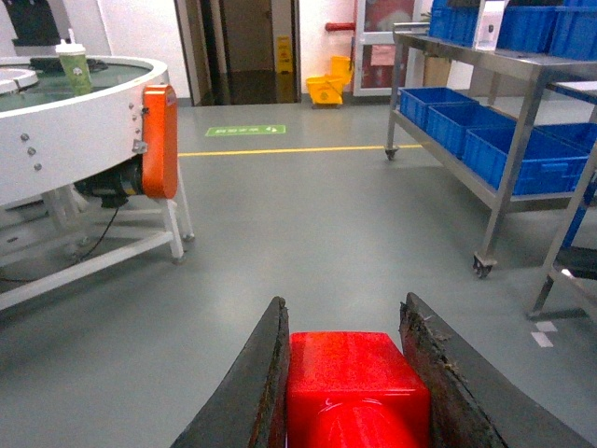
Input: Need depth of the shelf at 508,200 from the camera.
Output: The depth is 58.4in.
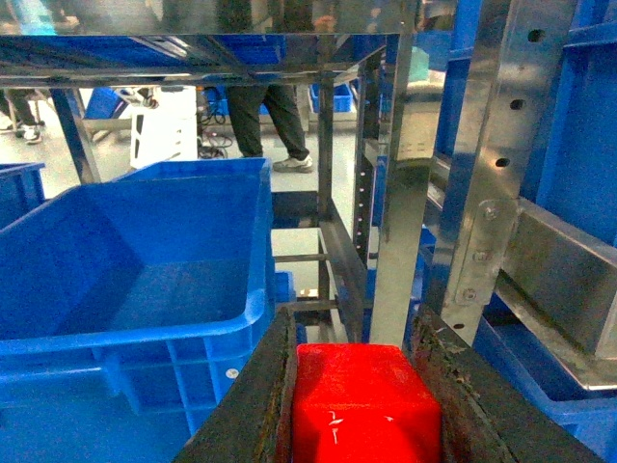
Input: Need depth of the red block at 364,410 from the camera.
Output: The depth is 3.0in.
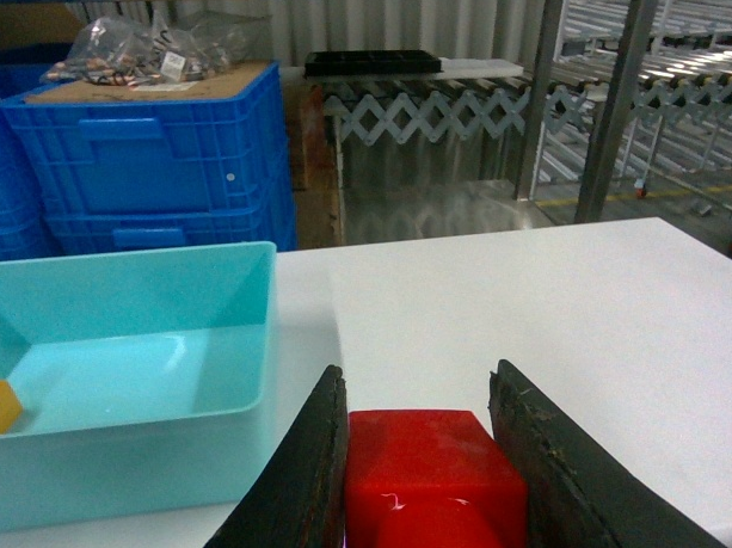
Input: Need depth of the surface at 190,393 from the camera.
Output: The depth is 17.8in.
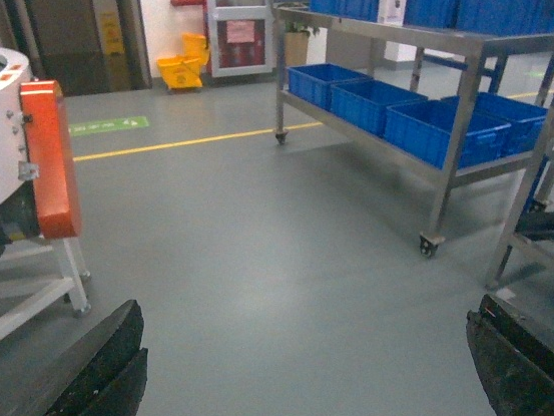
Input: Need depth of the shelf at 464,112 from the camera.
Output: The depth is 57.1in.
